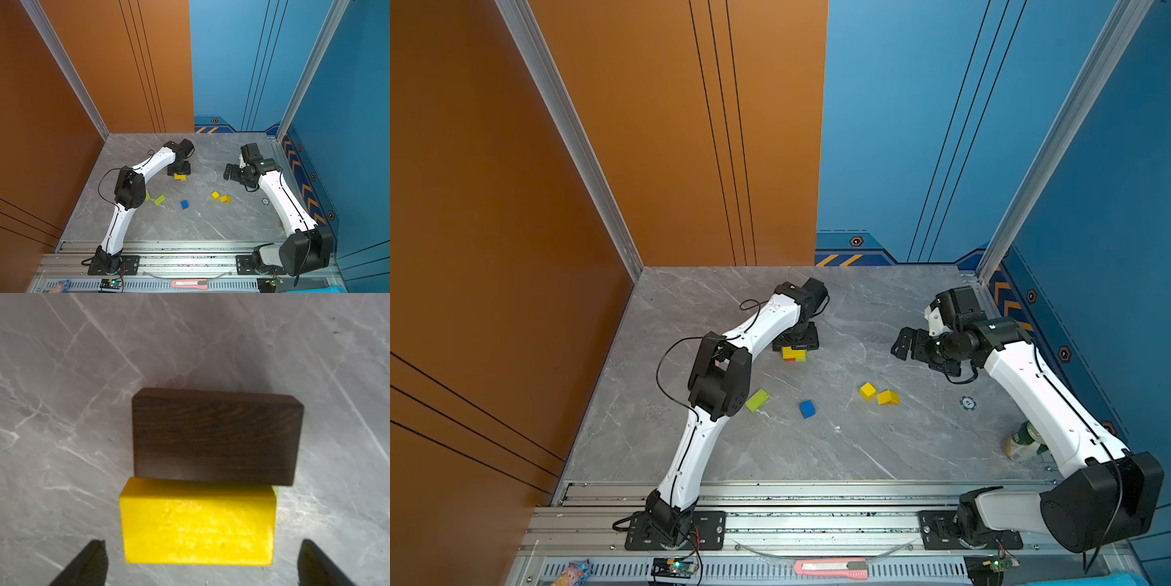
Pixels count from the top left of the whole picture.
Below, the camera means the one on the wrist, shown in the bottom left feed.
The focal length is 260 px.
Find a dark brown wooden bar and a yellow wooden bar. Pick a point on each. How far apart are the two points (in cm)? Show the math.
Dark brown wooden bar: at (216, 436), depth ~ 9.2 cm
Yellow wooden bar: at (197, 527), depth ~ 10.1 cm
Gap in the image plane ~ 3.5 cm
Depth gap = 10.1 - 9.2 = 0.9 cm
Straight-line distance = sqrt(gap in the image plane**2 + depth gap**2) = sqrt(3.5**2 + 0.9**2) = 3.6 cm
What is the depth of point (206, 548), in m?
0.104
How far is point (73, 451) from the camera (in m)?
0.128
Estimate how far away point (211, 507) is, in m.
0.099
